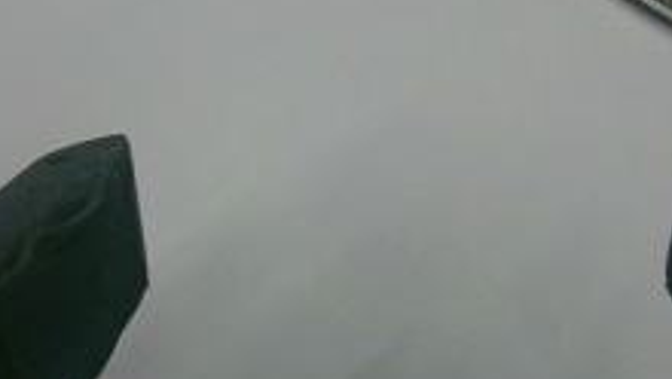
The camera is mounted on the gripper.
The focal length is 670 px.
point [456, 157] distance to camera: 170 mm
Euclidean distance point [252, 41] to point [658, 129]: 118 mm
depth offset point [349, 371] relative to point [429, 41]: -65 mm
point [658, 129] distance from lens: 173 mm
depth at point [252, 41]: 202 mm
